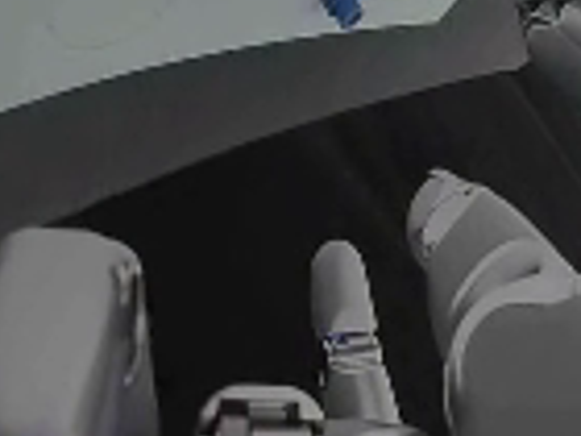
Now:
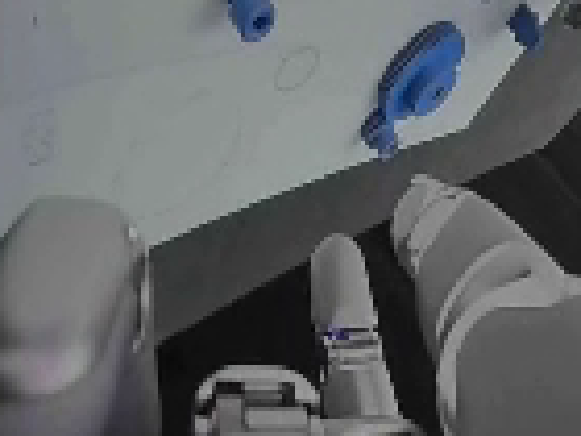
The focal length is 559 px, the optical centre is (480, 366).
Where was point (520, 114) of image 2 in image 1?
[494, 23]
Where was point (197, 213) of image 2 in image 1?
[138, 54]
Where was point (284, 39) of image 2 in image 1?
out of view
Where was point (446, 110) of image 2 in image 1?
out of view
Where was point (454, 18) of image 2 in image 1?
out of view
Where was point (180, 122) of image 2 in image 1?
out of view
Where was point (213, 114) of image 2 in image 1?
out of view
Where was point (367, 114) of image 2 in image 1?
out of view
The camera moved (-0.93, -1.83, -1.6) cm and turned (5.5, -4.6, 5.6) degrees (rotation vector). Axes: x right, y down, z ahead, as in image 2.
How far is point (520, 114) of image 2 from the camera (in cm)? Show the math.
Same point in image 1: (494, 23)
Lens distortion: too large to triangulate
Estimated depth ≈ 59.8 cm
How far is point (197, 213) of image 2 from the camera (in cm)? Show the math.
Same point in image 1: (138, 54)
Lens distortion: too large to triangulate
Estimated depth ≈ 25.7 cm
